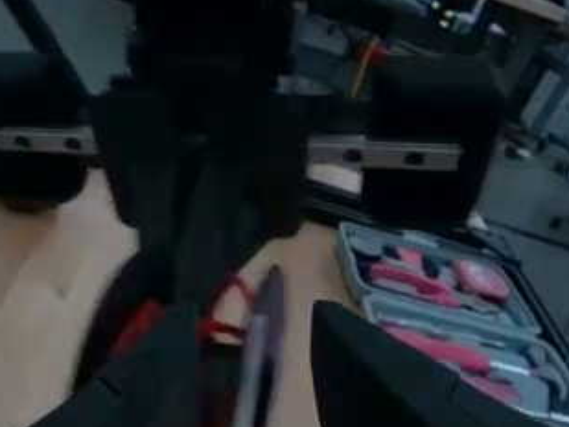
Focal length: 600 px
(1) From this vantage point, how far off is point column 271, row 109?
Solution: about 18.7 centimetres
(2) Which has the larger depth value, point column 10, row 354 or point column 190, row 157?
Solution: point column 10, row 354
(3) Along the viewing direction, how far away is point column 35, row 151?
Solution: about 22.0 centimetres
